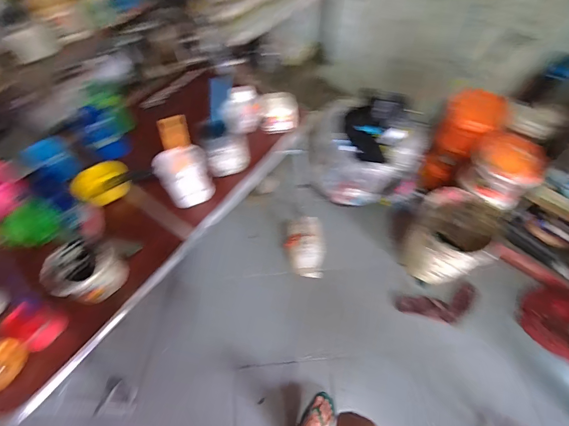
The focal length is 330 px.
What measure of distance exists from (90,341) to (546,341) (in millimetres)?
1766

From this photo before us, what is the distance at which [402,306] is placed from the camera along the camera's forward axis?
1418 millimetres

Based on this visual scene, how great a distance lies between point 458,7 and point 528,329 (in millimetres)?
1424

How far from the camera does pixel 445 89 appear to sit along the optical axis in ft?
4.891

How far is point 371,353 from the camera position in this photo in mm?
1374

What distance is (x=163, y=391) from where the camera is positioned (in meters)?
1.365

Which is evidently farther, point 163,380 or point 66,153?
point 163,380

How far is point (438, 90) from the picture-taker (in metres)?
1.521

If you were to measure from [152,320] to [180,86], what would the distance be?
1.015m

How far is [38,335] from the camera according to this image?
75.2 centimetres

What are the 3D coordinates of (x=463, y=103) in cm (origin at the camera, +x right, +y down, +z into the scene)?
(78.3, -47.7, 143.3)

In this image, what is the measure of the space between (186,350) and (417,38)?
1775mm

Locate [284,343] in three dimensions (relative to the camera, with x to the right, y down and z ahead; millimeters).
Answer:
(-1, 592, 1451)

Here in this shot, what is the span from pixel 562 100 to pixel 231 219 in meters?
1.395

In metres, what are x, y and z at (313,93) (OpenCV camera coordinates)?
(0.176, -0.725, 2.021)

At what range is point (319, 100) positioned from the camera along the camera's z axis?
200.7 centimetres

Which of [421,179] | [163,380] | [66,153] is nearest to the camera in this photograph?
[66,153]

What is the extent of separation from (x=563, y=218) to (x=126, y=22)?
1.971 metres

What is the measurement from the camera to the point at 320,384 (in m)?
1.335

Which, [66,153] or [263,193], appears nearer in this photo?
[66,153]

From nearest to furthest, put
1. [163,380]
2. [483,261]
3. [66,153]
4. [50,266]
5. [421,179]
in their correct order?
1. [50,266]
2. [66,153]
3. [483,261]
4. [163,380]
5. [421,179]

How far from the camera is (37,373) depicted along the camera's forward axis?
0.750 meters

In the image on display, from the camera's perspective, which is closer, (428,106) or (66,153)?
(66,153)
